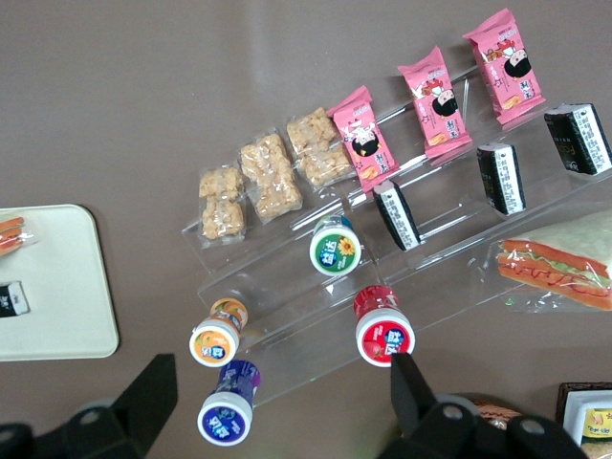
At what distance from the camera does the sandwich seen at (564, 258) appear? Report lengths in mm. about 335mm
the move, not forward, that aims the claw at the sandwich seen at (564, 258)? Report lengths in mm. 242mm right and 4mm up
